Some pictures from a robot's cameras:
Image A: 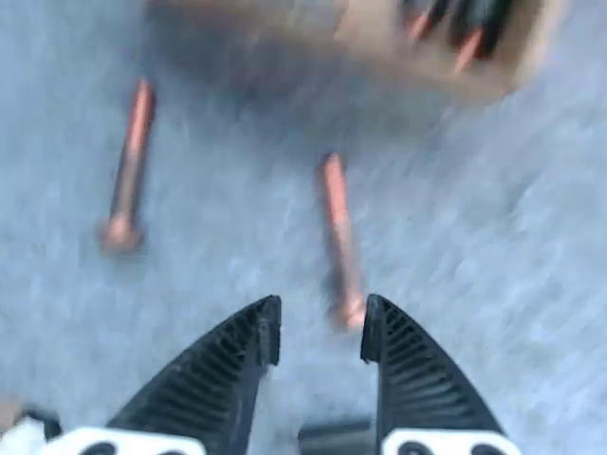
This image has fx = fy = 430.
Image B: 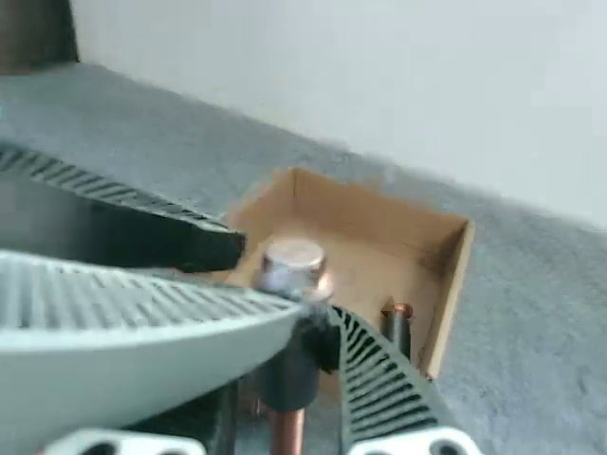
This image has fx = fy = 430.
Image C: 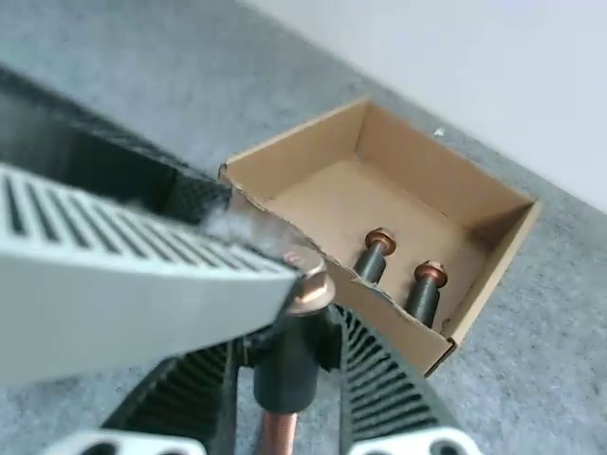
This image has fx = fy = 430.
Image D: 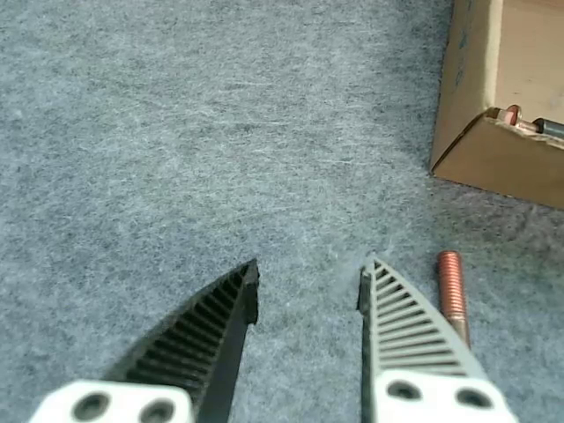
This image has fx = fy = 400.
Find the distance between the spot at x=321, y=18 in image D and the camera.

234mm

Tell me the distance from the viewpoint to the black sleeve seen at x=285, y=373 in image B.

109mm

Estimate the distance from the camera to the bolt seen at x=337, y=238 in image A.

182mm

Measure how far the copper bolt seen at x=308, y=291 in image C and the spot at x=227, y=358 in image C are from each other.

24mm

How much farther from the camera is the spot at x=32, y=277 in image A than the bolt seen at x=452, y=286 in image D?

38mm

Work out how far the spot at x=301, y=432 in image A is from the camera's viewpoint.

194mm

